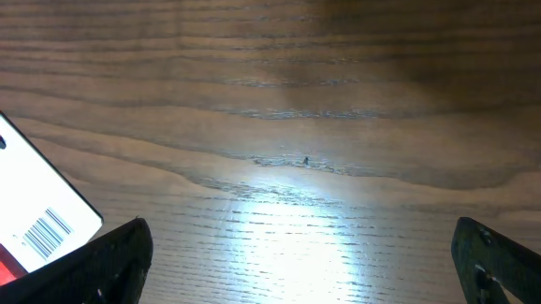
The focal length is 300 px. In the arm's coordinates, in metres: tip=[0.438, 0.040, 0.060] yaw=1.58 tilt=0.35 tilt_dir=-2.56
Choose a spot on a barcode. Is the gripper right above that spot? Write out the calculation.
Barcode: at (49, 232)
Spot straight below the gripper: (322, 182)
Gap right in the picture ≈ -0.181 m
Gap up in the picture ≈ -0.045 m
Picture right, in the arm's axes = (cos(yaw), sin(yaw)) = (cos(1.58), sin(1.58)) = (-0.009, 1.000)
Picture up, in the arm's axes = (-sin(yaw), cos(yaw)) = (-1.000, -0.009)
Move = gap right * picture right + gap up * picture up = -0.181 * (-0.009, 1.000) + (-0.045) * (-1.000, -0.009) = (0.047, -0.181) m
Target = tip + move = (0.438, 0.040) + (0.047, -0.181) = (0.485, -0.141) m
Length of the move = sqrt(0.047^2 + (-0.181)^2) = 0.187 m
Lined up (within 0.02 m)? 0.187 >= 0.02, so no
